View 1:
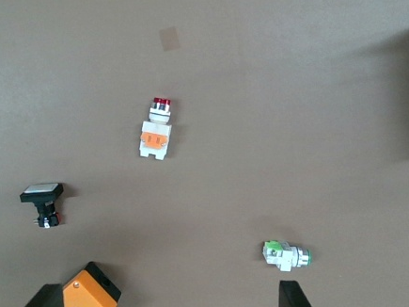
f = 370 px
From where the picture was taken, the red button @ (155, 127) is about 48.6 cm away.
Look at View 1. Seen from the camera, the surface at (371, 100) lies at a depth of 50.8 cm.
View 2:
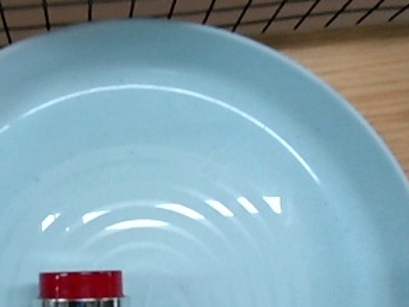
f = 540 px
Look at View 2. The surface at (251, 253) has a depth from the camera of 18.3 cm.
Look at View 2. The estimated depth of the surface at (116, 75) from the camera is 17.6 cm.
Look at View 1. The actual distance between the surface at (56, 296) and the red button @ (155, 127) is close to 35.5 cm.
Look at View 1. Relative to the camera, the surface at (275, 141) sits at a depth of 51.7 cm.
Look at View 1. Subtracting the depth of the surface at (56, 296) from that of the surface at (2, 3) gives 34.8 cm.
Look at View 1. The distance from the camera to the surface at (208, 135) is 51.6 cm.
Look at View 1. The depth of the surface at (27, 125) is 51.4 cm.
